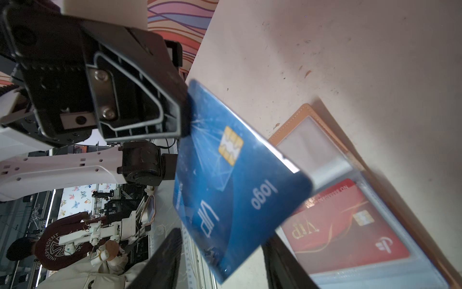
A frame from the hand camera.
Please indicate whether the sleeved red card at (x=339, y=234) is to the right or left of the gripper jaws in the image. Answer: right
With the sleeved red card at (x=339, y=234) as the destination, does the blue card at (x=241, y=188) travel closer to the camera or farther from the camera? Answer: farther
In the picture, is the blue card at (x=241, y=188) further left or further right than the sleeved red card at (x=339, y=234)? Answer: left
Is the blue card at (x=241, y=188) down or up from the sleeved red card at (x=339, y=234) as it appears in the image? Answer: up
